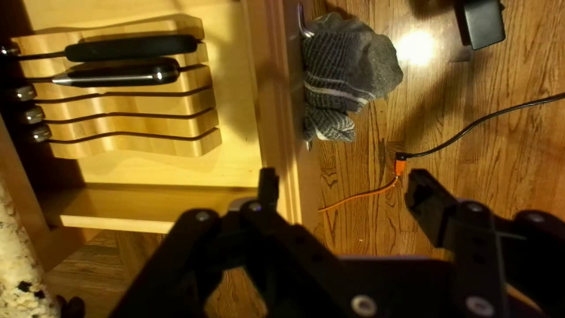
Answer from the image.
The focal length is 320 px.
* **the wooden knife block near (132,106) / the surface at (114,40) distance:** 74 mm
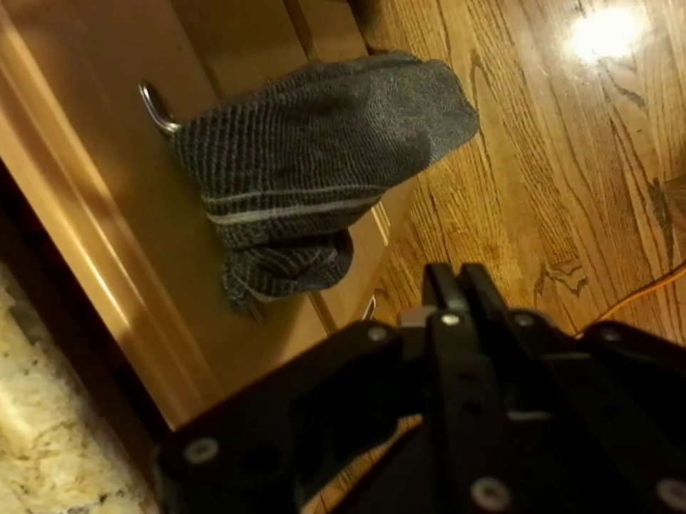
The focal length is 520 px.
* **the surface at (145,119) / the surface at (121,328) distance:** 94 mm
